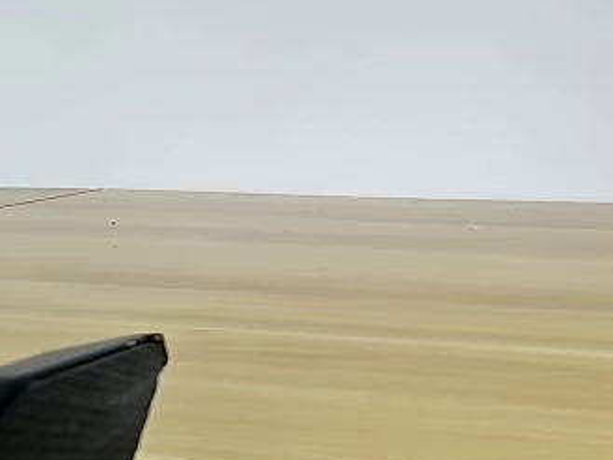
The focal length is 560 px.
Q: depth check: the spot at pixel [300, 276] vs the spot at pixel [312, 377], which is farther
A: The spot at pixel [300, 276] is more distant.
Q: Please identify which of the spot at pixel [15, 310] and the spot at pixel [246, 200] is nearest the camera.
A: The spot at pixel [15, 310] is nearer the lens.
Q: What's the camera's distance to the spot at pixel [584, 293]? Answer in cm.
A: About 33.8 cm.
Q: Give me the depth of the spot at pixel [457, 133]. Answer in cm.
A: The spot at pixel [457, 133] sits about 56.4 cm away.
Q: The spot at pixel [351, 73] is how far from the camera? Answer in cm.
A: The camera is 58.1 cm from the spot at pixel [351, 73].
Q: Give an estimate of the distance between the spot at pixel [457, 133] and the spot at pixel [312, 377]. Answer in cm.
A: About 38.1 cm, straight-line.
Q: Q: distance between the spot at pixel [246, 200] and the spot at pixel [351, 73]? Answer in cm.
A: Roughly 18.0 cm.
